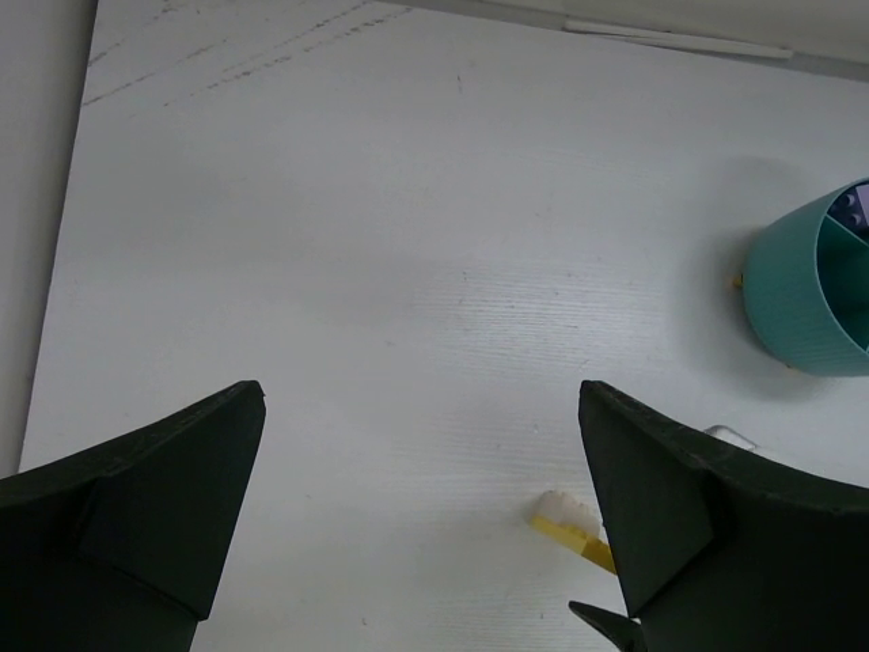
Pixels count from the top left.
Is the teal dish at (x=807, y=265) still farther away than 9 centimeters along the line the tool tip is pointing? Yes.
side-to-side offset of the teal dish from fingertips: I'd say 27.2 centimeters to the right.
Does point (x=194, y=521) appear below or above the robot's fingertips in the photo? Point (x=194, y=521) appears below the robot's fingertips in the photo.
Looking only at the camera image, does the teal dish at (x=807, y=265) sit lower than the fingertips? No.
